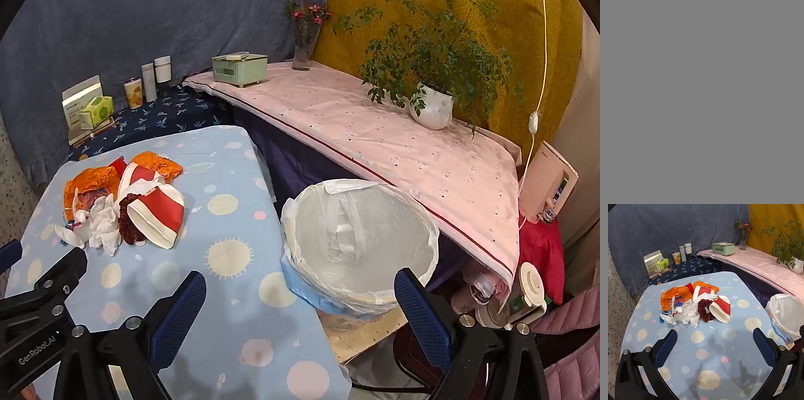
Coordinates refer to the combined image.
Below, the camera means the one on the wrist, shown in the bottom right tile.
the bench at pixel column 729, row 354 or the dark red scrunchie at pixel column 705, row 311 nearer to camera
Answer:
I'd say the bench.
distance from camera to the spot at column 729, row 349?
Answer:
I'd estimate 9.6 inches.
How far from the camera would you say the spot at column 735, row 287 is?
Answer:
About 18.2 inches.
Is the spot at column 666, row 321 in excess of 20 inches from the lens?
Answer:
No.
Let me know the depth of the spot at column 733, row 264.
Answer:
It's roughly 25.4 inches from the lens.
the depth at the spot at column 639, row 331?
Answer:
Roughly 12.8 inches from the viewpoint.
